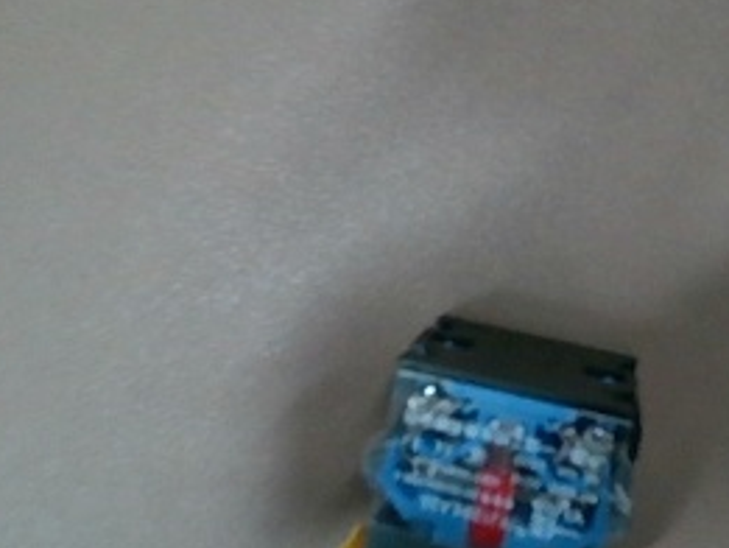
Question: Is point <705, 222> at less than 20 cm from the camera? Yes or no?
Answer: yes

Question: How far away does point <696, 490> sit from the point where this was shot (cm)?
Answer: 17 cm

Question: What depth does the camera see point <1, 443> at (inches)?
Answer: 8 in

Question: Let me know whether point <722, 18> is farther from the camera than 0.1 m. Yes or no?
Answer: yes

